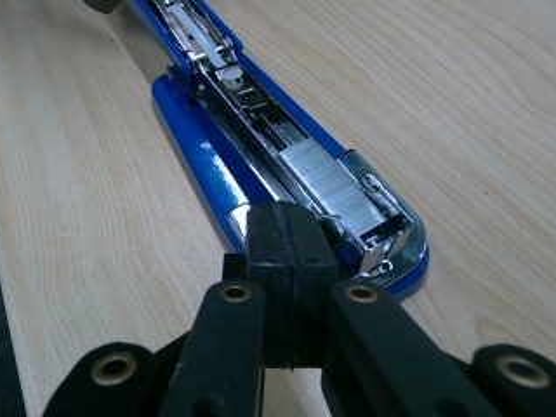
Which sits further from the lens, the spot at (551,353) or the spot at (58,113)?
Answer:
The spot at (58,113).
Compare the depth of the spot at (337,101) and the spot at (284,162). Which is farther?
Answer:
The spot at (337,101).
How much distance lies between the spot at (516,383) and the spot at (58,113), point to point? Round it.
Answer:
About 19 cm.
